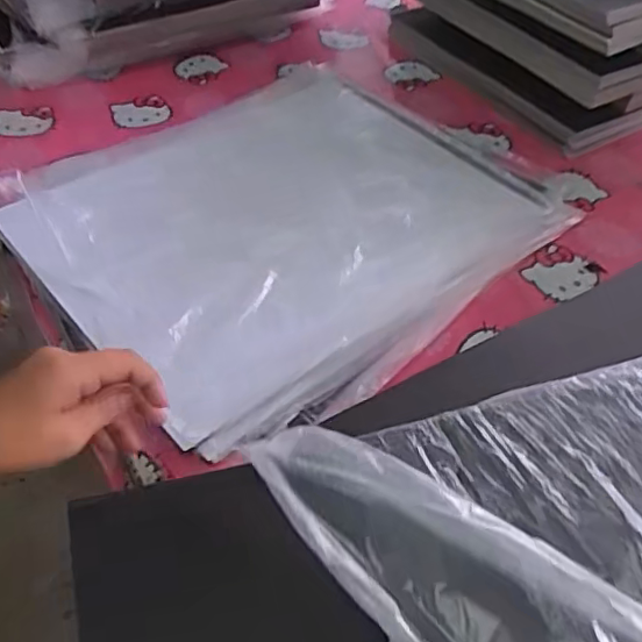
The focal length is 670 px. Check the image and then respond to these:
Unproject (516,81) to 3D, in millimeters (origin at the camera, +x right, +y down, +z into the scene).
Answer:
(270, -330, 931)

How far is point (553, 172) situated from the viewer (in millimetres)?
849

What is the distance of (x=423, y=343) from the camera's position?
2.108 ft

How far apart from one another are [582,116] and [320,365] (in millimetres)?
528

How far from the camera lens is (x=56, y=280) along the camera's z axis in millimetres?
670

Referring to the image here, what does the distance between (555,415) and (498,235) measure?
0.324 meters

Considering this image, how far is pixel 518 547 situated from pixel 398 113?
67.0 cm

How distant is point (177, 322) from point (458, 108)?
545mm

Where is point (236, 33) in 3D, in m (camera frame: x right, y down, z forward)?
(-0.129, -0.440, 1.014)

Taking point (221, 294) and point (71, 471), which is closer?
point (71, 471)

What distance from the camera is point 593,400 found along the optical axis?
47.0 cm

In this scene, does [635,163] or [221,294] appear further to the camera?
[635,163]

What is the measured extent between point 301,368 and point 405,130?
0.418m

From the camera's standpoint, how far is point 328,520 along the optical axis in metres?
0.385

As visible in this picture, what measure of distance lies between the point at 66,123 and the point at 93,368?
0.622 m

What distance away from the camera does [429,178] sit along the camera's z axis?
81.0cm

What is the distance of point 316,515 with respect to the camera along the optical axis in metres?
0.387

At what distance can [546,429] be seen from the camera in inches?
17.97

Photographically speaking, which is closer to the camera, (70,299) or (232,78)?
(70,299)

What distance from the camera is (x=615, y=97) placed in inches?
32.98

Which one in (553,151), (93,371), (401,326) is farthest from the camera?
(553,151)

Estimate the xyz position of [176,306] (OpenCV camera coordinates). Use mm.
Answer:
(-141, -14, 641)

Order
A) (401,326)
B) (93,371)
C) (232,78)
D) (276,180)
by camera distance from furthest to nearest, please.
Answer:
(232,78), (276,180), (401,326), (93,371)
